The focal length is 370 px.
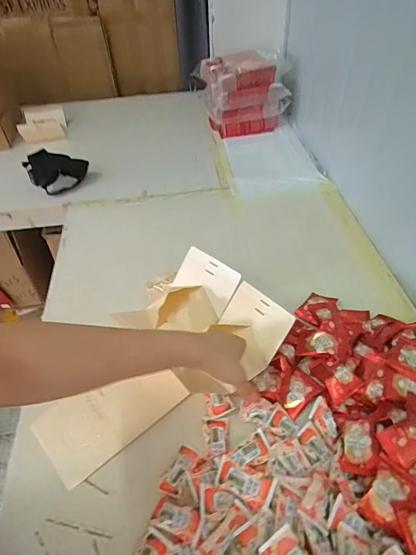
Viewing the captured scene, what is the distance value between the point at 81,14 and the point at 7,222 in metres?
0.886

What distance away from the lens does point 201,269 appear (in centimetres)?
70.4

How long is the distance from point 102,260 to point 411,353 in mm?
719

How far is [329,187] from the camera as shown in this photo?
3.049ft

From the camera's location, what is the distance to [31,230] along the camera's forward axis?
103.0 centimetres

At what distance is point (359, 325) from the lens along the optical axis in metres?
0.640

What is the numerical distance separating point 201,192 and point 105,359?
690mm

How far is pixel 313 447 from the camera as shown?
1.660ft

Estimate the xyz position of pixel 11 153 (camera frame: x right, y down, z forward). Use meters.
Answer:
(-0.615, -0.387, 1.152)

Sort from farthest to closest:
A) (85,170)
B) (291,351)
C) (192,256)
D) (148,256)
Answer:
(85,170)
(148,256)
(192,256)
(291,351)

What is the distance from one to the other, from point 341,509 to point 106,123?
1.302 meters

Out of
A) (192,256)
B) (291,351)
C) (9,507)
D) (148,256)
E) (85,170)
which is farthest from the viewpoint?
(85,170)

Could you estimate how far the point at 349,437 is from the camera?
48.6cm

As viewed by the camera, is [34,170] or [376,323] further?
[34,170]

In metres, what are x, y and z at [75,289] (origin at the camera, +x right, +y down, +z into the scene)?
(-0.342, 0.031, 0.953)

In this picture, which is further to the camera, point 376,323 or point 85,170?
point 85,170

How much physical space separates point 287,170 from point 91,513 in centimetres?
88.5

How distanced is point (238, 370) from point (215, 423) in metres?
0.151

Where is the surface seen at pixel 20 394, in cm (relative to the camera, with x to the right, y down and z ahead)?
(-15.7, 9.7, 30.8)

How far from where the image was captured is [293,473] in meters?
0.479

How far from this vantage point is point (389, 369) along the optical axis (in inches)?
20.98

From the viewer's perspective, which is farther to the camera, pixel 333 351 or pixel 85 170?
pixel 85 170

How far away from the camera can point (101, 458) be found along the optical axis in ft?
1.709
